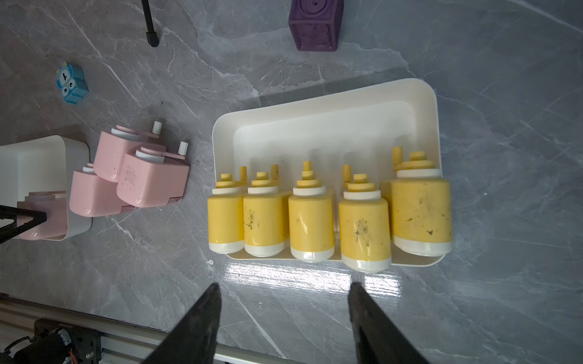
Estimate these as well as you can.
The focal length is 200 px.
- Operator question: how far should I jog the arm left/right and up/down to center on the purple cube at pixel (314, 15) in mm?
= right: 32, then up: 138
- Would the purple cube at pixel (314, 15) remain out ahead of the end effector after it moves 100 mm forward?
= Yes
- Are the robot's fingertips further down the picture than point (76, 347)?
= No
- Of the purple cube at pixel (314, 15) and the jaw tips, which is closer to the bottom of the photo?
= The jaw tips
